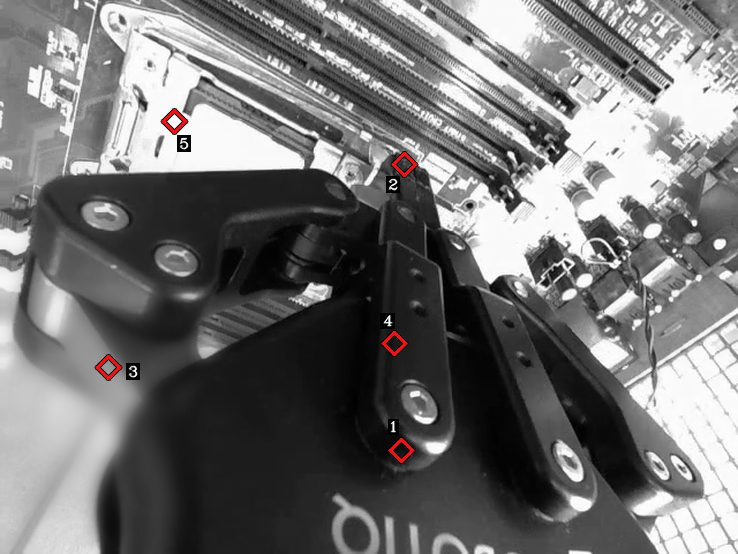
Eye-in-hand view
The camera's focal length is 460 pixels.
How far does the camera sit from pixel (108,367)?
approximately 6.9 cm
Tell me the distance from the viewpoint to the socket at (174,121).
approximately 14.3 cm
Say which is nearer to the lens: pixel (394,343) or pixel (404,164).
pixel (394,343)
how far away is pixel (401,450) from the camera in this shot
approximately 6.4 cm
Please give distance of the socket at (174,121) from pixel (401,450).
approximately 12.6 cm
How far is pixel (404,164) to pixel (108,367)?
approximately 10.9 cm
